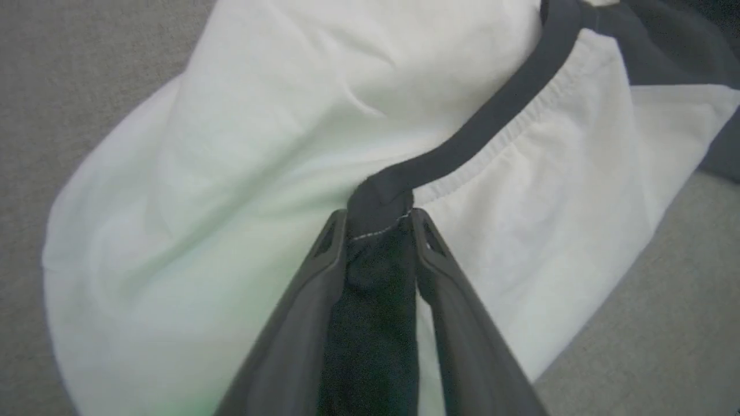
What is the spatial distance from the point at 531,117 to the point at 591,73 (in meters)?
0.037

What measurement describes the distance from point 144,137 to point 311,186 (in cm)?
6.8

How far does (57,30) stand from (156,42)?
47 mm

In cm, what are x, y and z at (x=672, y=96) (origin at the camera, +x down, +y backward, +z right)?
(-6.0, -15.8, 17.9)

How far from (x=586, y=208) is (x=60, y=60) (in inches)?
10.10

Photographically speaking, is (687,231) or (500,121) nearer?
(500,121)

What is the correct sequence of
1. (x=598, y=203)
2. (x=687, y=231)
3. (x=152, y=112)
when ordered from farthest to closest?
(x=687, y=231), (x=598, y=203), (x=152, y=112)

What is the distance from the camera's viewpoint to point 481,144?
0.131 meters

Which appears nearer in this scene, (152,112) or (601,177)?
(152,112)

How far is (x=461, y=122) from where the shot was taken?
5.49 inches

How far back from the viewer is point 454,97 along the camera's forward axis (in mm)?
136

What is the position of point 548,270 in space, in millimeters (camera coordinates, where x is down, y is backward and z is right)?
(36, -138, 88)

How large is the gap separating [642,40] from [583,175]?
9.8 centimetres

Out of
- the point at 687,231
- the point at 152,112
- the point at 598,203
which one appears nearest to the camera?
the point at 152,112

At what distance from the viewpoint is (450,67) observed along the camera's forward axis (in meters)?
0.131

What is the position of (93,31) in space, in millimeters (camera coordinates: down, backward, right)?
(-78, -126, -128)

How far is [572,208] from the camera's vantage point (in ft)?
0.460

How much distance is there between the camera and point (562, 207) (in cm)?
13.8

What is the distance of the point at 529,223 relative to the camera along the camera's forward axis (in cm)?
13.1

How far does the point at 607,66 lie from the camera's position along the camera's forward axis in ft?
0.441

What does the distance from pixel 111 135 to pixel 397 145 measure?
118mm

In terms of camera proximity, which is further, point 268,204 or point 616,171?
point 616,171

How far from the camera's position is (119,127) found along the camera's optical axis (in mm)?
113
